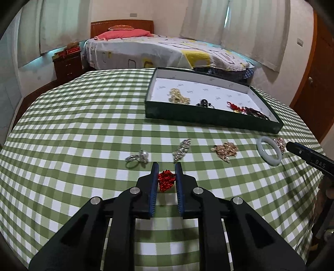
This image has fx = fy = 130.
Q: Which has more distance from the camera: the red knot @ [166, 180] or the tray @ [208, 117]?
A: tray
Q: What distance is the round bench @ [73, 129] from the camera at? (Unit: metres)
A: 0.183
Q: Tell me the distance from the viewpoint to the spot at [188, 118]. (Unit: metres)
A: 0.220
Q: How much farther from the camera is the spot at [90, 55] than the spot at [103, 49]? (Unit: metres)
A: 0.307
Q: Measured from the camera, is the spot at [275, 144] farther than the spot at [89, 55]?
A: No.
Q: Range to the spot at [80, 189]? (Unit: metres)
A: 0.118
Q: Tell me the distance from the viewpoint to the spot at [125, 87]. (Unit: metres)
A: 0.303
